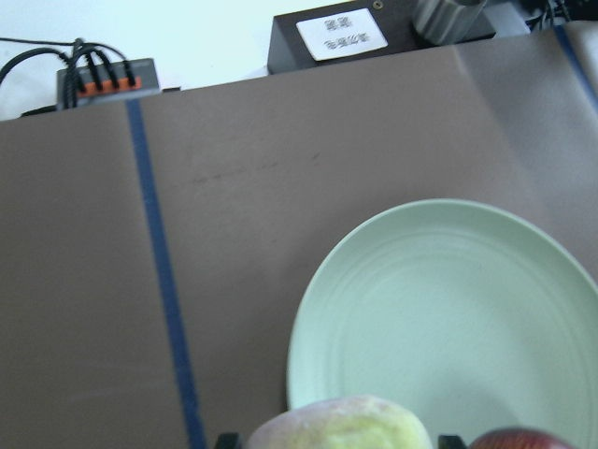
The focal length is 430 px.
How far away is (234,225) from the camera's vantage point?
310 millimetres

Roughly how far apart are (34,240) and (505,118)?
1.266ft

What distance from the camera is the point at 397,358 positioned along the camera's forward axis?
0.937 feet

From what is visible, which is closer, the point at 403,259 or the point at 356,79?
the point at 403,259

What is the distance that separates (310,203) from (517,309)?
0.546 ft

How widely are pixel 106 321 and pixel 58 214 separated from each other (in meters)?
0.08

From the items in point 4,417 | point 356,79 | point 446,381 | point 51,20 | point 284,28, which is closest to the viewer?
point 4,417

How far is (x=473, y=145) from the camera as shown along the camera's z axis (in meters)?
0.37

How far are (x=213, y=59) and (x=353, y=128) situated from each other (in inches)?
8.55

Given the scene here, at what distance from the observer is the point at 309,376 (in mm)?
262

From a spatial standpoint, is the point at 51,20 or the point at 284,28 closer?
the point at 284,28

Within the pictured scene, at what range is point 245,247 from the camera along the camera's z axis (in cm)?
30.5

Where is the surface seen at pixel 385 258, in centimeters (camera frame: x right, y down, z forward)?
(6.0, 2.5, 30.4)

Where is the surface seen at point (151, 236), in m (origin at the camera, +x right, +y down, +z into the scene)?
(-0.102, 0.009, 0.298)

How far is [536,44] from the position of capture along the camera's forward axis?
1.395 feet

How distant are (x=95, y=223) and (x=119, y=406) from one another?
0.12 metres

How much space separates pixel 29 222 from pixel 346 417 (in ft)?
0.81

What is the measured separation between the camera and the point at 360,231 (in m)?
0.29

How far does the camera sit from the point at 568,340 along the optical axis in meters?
0.30

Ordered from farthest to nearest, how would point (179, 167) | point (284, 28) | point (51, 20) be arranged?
point (51, 20) > point (284, 28) > point (179, 167)

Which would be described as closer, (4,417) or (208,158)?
(4,417)

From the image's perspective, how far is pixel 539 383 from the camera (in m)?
0.29

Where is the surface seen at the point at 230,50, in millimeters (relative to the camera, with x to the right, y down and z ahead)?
(-79, -197, 491)
